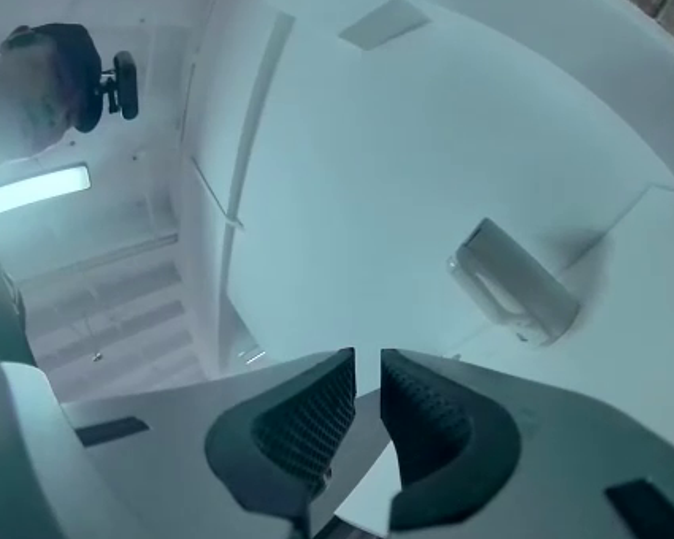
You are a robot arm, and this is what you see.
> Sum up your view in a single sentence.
My open gripper fingers point toward a pale surface with a light-coloured, handled jug-like object to the right, and a lit ceiling is visible at the left.
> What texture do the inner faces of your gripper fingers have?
A bumpy, grid-like texture
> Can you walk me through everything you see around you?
My two dark gripper fingers are at the bottom of the view, in front of a large pale surface. A light-coloured, jug-like object with a handle is to the right, beyond the fingers. At the upper left there is a bright ceiling light and a blurry rounded shape with a dark device attached, and the whole view has a blue-green tint.
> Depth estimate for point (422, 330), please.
830 millimeters
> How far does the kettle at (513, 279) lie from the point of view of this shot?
337 millimeters
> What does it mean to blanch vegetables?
Boil them briefly, then chill in ice water
